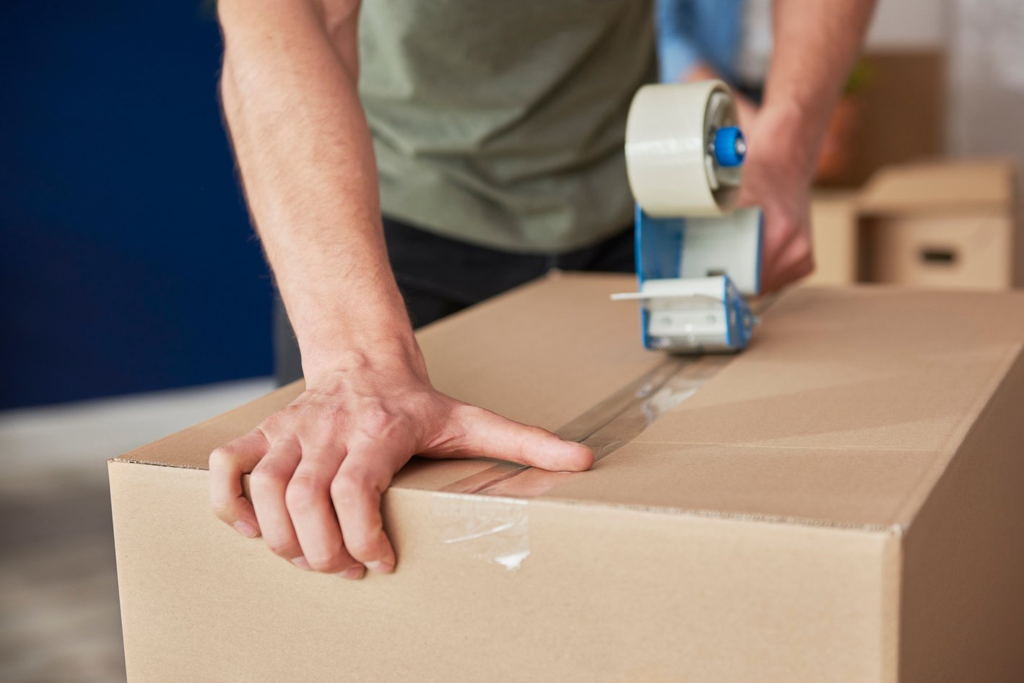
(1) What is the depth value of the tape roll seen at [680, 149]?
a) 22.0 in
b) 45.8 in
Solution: b
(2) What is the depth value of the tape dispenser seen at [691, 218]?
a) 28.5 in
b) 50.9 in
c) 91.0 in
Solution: b
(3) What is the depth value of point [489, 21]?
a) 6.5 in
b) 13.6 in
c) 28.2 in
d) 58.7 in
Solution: d
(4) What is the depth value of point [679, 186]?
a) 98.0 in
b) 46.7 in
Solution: b
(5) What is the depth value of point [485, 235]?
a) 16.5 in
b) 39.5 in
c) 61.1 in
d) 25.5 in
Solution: c
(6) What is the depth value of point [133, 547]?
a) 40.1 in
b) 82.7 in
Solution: a
